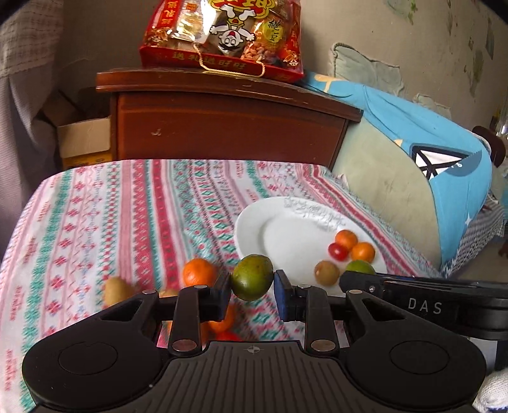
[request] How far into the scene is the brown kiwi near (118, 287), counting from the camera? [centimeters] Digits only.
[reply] 17.0
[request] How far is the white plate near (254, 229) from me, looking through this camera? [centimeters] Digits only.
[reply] 28.8
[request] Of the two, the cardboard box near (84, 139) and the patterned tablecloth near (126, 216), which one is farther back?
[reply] cardboard box
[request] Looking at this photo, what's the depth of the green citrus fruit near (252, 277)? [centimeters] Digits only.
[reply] 14.4
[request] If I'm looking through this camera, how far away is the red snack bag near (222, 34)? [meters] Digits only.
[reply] 0.403
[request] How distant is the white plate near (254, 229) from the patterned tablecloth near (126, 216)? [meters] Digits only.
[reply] 0.162
